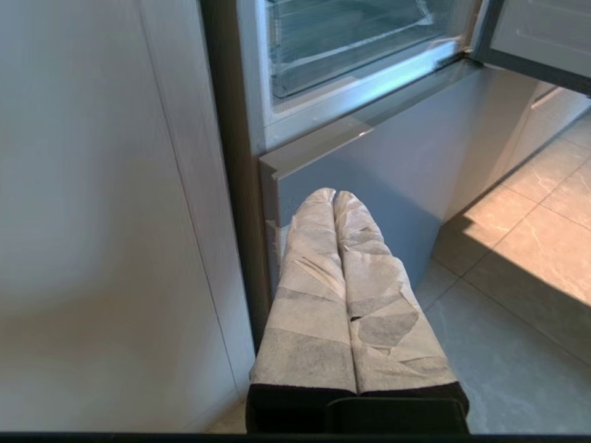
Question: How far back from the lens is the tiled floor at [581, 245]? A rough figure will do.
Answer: I'd estimate 63in.

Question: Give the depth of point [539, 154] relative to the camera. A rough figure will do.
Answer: Looks like 80in.

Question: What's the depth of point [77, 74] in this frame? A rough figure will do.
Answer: I'd say 16in.

